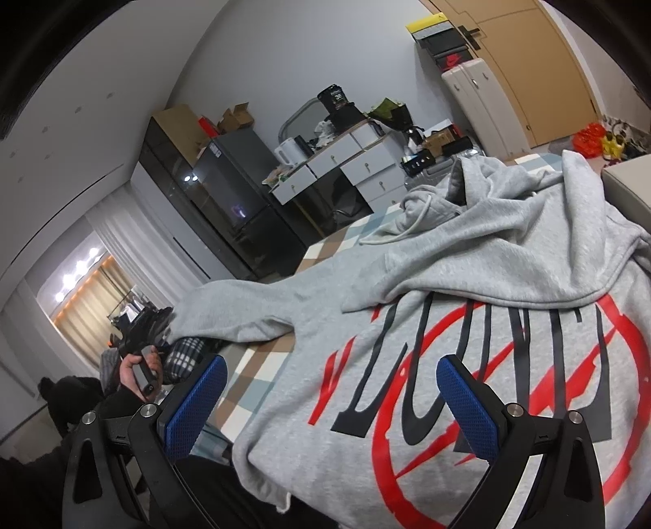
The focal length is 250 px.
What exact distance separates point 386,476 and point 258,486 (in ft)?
0.529

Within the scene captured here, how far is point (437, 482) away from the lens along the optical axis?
0.421 ft

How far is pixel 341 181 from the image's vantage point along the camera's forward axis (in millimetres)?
1801

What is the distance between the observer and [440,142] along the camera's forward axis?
42.25 inches

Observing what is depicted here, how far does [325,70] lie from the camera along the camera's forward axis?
1.351 m

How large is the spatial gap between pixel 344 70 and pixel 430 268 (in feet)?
5.938

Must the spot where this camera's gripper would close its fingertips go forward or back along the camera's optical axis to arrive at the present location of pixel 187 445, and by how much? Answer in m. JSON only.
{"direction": "back", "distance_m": 0.066}

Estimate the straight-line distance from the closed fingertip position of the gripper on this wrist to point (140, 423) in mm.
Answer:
100

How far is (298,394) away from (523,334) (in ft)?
0.821

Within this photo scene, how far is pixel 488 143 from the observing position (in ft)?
3.252

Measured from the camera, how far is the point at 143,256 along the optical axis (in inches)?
86.80

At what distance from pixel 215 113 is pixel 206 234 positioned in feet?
4.028

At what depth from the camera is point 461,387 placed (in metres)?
0.082

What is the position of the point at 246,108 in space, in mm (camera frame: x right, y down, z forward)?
(-756, -1515, 1714)

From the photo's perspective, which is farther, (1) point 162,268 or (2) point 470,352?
(1) point 162,268

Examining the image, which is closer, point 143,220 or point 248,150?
point 248,150

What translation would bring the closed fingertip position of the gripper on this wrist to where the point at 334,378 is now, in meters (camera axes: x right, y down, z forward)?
(0.000, 0.076, 0.148)

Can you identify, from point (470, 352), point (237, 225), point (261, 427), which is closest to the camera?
point (470, 352)

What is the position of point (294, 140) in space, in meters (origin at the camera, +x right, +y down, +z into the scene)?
(-0.255, -0.923, 1.449)

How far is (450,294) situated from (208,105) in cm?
262.3

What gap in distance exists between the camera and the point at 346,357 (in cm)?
28.4

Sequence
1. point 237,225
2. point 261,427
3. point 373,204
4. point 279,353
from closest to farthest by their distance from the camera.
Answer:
point 261,427 → point 279,353 → point 373,204 → point 237,225

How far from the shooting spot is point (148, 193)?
2115 millimetres

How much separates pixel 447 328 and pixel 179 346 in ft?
1.570

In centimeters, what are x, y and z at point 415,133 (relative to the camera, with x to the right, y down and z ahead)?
(50.6, -90.9, 129.2)

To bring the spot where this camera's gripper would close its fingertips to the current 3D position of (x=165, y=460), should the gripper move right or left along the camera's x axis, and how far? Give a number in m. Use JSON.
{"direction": "left", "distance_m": 0.046}

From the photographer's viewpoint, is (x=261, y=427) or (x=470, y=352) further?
(x=261, y=427)
